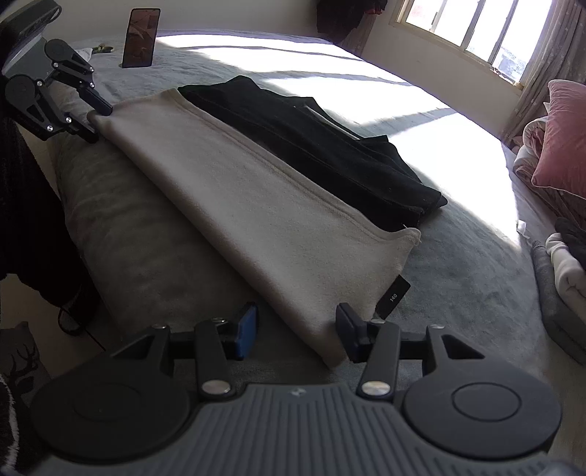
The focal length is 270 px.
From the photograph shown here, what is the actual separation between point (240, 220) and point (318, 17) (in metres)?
2.596

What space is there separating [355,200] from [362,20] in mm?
2712

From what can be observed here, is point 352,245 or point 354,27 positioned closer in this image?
point 352,245

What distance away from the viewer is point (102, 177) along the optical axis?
0.193 m

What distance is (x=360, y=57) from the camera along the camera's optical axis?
223.7 cm

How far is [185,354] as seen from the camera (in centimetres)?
8.4

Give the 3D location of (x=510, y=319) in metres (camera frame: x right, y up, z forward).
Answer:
(0.225, -0.080, 0.211)

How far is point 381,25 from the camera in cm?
192.9

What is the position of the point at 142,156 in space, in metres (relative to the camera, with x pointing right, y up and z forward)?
(-0.137, 0.077, 0.207)

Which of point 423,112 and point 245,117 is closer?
point 245,117

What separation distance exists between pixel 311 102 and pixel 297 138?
15.5cm

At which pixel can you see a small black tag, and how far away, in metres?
(394, 297), 0.172 metres

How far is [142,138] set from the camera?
0.228 meters

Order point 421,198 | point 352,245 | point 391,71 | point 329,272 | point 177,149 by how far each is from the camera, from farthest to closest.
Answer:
1. point 391,71
2. point 421,198
3. point 177,149
4. point 352,245
5. point 329,272

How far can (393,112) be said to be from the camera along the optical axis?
59.9cm

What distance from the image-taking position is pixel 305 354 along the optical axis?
14.3 cm

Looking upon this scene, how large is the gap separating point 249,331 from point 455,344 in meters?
0.079

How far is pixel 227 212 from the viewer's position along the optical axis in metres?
0.192
